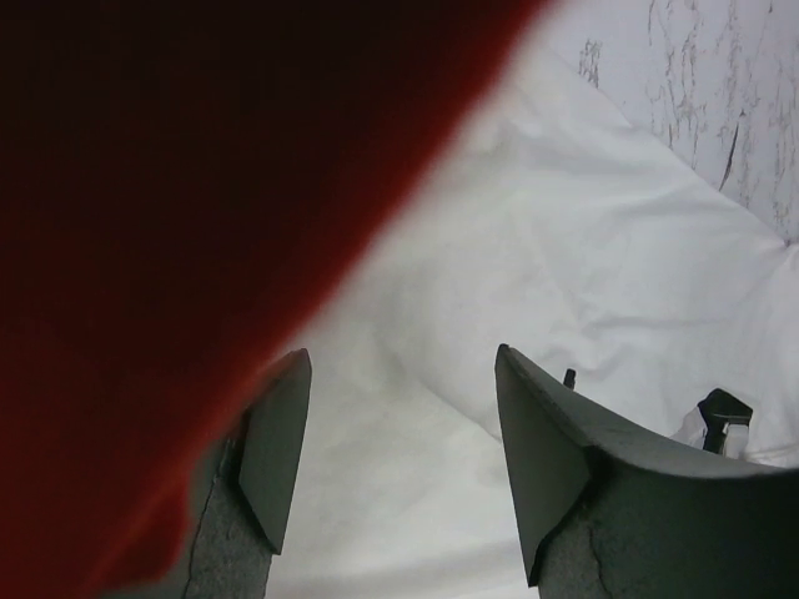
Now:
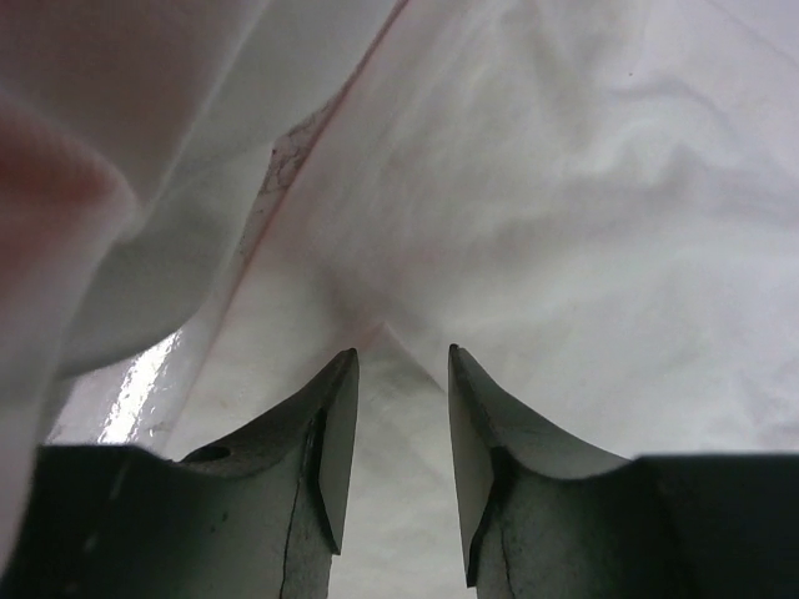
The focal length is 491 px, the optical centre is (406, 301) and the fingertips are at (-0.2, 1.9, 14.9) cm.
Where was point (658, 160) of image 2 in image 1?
[490, 129]
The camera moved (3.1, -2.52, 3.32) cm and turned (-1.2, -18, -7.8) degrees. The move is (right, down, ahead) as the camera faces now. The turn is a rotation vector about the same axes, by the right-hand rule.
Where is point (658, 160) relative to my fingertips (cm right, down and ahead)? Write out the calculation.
In image 1: (490, 129)
Lens distortion: small
Without the rotation = (490, 129) rotated by (1.2, 18, 7.8) degrees = (693, 122)
Shift in y = 122 - 160 = -38 px
Pixels from centre = 122 - 301 = -179 px
Depth = (focal length * move down - pixels from centre * move ahead) / shift = (491 * (-2.52) - (-179) * 3.32) / (-38) = (-1237.32 - (-594.28)) / (-38) = -643.04 / (-38) = 16.9 cm
Right of the camera = (x - centre x) * depth / focal length = (658 - 406) * 16.9 / 491 = 8.7 cm
Down from the camera = (y - centre y) * depth / focal length = (160 - 301) * 16.9 / 491 = -4.9 cm
Offset = (right, down, depth) - fingertips = (8.7, -4.9, 16.9) - (-0.2, 1.9, 14.9) = (8.9, -6.8, 2.0) cm
Between the fingers? no
